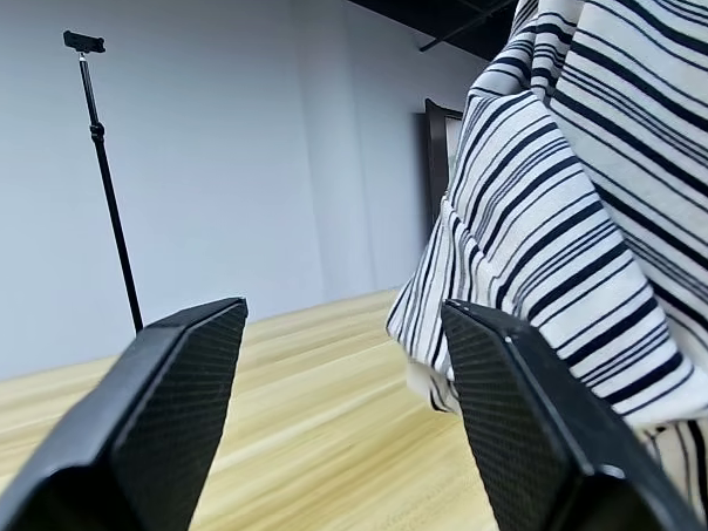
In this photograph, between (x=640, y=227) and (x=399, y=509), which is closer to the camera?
(x=640, y=227)

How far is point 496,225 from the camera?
130 mm

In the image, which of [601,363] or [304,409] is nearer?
[601,363]

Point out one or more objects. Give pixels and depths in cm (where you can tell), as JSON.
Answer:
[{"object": "thin stand", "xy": [106, 177]}, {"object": "T-shirt", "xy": [585, 225], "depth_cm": 11.1}]

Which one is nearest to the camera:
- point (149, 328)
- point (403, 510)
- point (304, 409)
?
point (149, 328)

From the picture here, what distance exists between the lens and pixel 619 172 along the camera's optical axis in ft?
0.380

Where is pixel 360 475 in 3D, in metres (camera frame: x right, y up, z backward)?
(0.005, -0.170, -0.277)

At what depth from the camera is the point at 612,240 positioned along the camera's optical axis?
108mm

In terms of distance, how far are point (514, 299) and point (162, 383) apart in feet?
0.350

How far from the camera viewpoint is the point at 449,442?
1.018ft

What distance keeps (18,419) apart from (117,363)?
22.53 inches

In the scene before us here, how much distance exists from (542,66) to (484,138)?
0.033 meters

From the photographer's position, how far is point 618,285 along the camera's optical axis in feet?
0.338

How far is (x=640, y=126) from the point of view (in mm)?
114

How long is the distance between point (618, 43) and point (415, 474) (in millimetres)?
286

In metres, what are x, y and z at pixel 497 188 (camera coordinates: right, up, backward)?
(0.052, 0.028, -0.131)

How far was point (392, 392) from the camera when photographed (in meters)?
0.419

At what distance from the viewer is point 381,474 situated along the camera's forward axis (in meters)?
0.277
